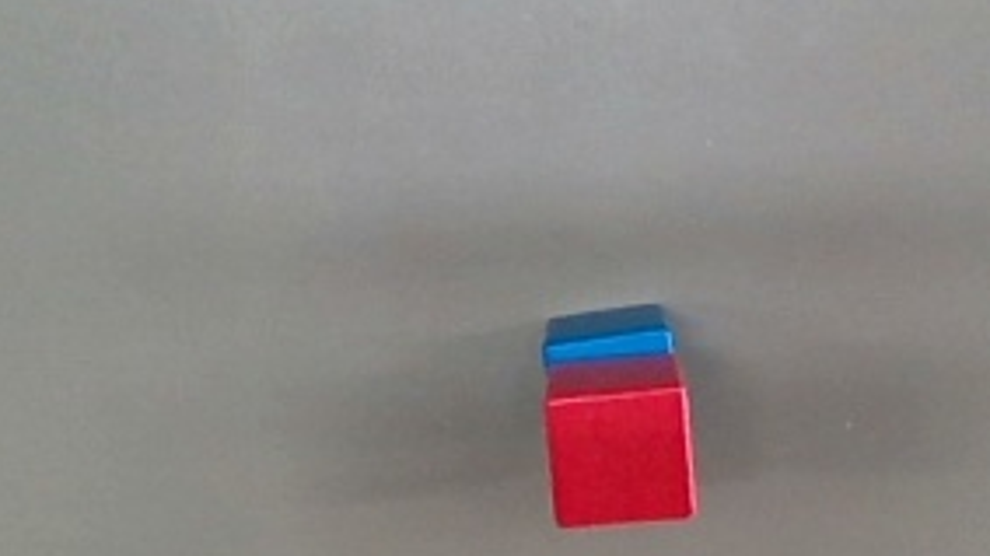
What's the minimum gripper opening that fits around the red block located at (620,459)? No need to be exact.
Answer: About 5 cm, judging by the image.
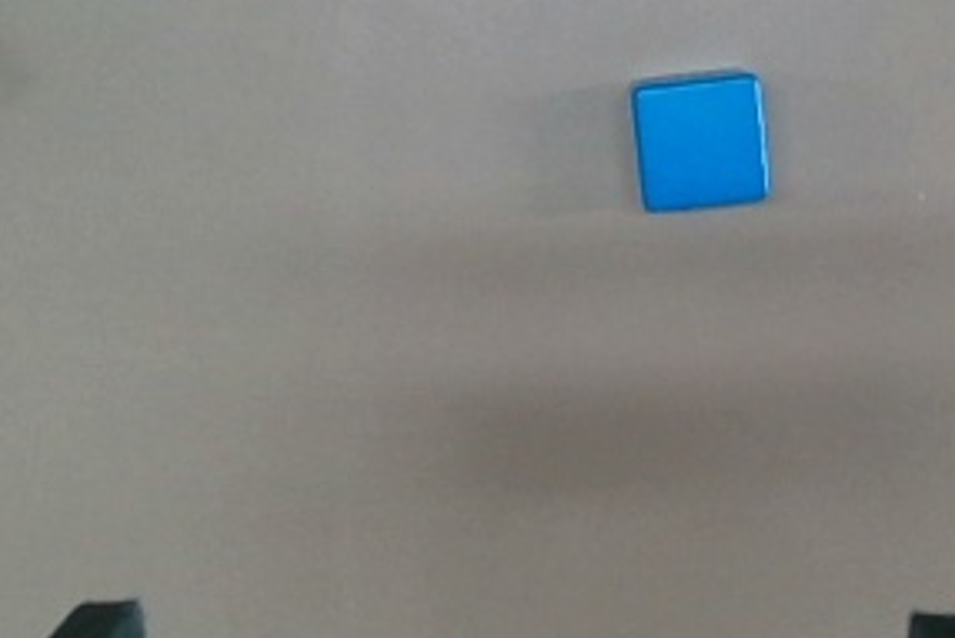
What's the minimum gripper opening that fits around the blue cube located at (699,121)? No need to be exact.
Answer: About 5 cm, judging by the image.
